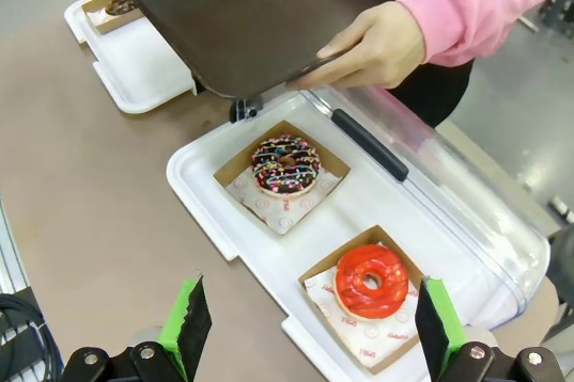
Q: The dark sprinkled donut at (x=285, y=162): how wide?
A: 0.091 m
